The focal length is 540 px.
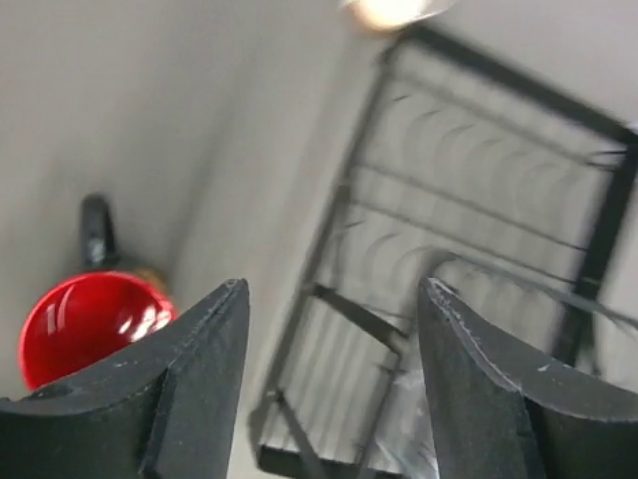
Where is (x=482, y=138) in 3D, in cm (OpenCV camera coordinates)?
(16.7, -10.3, 53.9)

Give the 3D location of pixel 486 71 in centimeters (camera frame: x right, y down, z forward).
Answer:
(16.3, -16.3, 51.2)

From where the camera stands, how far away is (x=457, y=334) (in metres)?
0.101

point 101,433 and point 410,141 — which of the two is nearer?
point 101,433

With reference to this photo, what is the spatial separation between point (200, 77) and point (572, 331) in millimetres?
447

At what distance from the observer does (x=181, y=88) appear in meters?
0.476

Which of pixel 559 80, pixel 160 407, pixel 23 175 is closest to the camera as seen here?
pixel 160 407

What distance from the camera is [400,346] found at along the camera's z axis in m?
0.297

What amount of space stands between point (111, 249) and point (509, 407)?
0.409 meters

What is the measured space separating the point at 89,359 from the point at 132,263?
88 mm

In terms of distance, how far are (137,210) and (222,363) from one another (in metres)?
0.388

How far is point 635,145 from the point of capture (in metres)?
0.535

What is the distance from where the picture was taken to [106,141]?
46.3 centimetres

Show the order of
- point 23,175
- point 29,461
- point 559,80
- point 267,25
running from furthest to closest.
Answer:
point 559,80 → point 267,25 → point 23,175 → point 29,461

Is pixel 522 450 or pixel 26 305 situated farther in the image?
pixel 26 305

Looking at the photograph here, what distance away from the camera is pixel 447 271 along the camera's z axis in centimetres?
53.9

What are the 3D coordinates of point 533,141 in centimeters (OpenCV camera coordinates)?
(22.6, -10.3, 55.4)

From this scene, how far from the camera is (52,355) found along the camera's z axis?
41.9 centimetres

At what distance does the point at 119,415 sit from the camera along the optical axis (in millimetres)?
64

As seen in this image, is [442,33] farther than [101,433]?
Yes

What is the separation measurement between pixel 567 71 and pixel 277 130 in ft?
1.091

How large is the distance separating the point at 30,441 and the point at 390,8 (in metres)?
0.478

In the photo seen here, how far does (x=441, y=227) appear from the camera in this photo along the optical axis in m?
0.534
